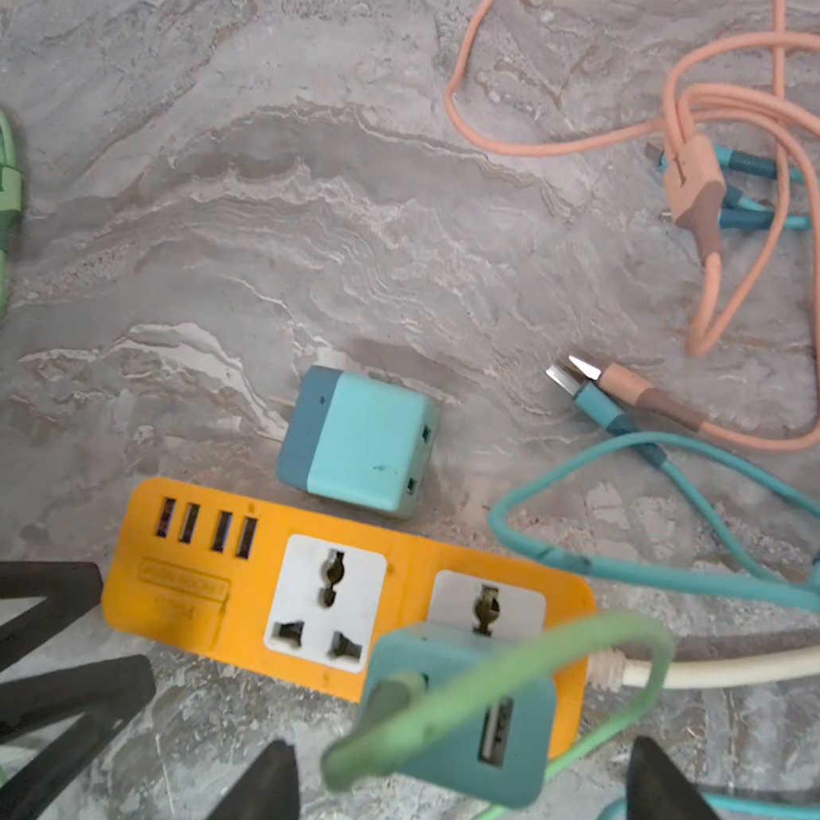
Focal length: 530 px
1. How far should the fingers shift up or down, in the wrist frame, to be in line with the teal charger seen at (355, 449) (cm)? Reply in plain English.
Measured in the wrist cam image, the teal charger seen at (355, 449)'s vertical distance from the end effector's aim line is 1.3 centimetres up.
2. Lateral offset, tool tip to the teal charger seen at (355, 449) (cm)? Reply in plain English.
The left-right offset of the teal charger seen at (355, 449) with respect to the end effector is 3.9 centimetres left.
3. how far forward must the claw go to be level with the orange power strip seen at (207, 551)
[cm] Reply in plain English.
For the fingertips to be even with the orange power strip, the arm must advance 8.2 centimetres.
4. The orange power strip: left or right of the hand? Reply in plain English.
Relative to the end effector, the orange power strip falls on the left.
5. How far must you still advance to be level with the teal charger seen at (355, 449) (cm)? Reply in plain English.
The fingertips would come level with the teal charger seen at (355, 449) after a forward move of 10.1 centimetres.
